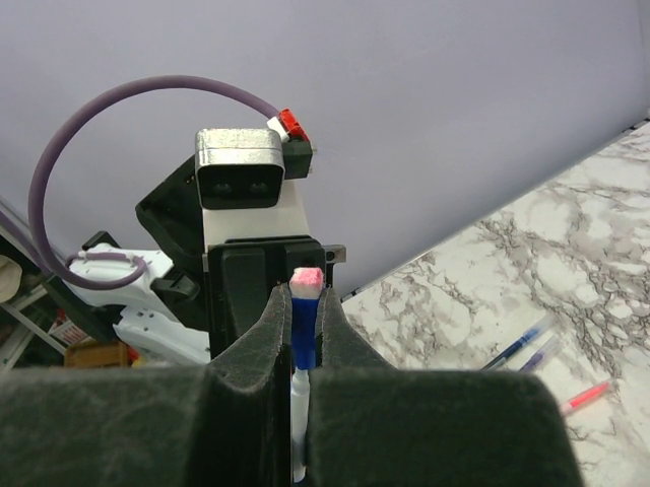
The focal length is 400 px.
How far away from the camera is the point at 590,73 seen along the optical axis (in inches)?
27.63

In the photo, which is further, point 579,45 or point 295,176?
point 579,45

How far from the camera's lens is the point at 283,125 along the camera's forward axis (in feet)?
0.693

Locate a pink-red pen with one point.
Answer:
(586, 397)

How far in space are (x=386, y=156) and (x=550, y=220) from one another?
287mm

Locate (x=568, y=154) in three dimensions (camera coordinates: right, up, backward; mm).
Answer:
(465, 178, -764)

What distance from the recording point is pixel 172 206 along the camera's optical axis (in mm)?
270

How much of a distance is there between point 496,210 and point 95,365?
209.3 cm

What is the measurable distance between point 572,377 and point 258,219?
1.346ft

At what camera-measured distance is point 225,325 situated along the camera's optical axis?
0.205 meters

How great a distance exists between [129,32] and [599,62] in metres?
0.768

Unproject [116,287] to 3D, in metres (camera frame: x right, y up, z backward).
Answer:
(-0.213, -0.041, -0.397)

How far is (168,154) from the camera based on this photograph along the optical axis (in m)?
0.614

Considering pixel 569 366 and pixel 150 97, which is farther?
pixel 150 97

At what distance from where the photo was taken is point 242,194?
20.4cm

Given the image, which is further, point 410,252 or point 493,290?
point 410,252

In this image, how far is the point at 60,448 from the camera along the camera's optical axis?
1.15 inches

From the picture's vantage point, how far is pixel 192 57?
0.562 m

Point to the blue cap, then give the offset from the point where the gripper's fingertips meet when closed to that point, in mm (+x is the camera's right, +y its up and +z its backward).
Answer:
(303, 327), offset (-2, -6, 23)
